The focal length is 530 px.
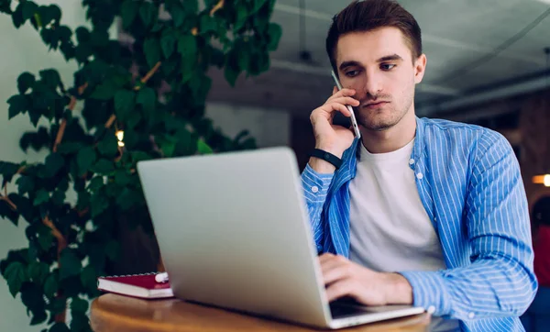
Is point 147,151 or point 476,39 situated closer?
point 147,151

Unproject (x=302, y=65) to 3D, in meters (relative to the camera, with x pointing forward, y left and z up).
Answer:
(7.51, -0.38, 1.43)

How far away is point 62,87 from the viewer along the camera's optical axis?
2129mm

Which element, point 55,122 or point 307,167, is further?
point 55,122

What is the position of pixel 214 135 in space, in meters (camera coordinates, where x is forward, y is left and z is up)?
(2.32, 0.27, 0.13)

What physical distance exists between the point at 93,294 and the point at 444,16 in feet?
14.7

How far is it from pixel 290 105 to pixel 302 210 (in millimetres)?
10196

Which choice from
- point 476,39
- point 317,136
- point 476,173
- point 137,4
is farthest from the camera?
point 476,39

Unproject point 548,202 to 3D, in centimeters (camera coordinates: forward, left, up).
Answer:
(347, -180, -24)

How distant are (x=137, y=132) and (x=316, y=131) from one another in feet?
3.25

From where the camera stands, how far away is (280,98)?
396 inches

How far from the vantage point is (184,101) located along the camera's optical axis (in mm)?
2236

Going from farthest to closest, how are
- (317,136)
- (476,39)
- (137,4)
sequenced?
(476,39)
(137,4)
(317,136)

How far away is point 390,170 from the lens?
1399mm

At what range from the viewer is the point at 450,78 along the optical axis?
781cm

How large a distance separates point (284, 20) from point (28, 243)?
401 cm

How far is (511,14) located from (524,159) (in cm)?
391

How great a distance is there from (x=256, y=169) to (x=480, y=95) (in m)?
8.82

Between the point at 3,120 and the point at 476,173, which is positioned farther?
the point at 3,120

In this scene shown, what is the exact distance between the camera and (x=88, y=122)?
2137 millimetres

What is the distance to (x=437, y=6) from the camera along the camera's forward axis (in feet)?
16.6

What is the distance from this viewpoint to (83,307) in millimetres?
2051

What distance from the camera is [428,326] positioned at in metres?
0.78
